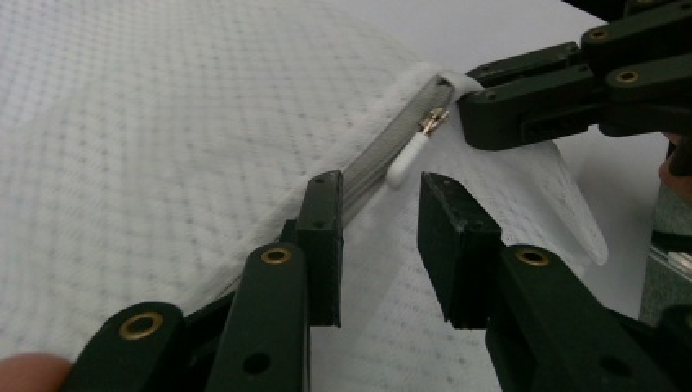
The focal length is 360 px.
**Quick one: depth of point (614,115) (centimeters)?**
Estimated at 11.3 cm.

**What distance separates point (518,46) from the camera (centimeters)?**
It's roughly 25.8 cm from the lens.

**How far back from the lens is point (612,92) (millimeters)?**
About 109 mm from the camera.

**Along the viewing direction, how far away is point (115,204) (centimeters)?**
The camera is 13.6 cm from point (115,204).

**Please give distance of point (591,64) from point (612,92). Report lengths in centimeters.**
Looks like 2.5 cm.

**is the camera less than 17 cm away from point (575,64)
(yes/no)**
Yes.

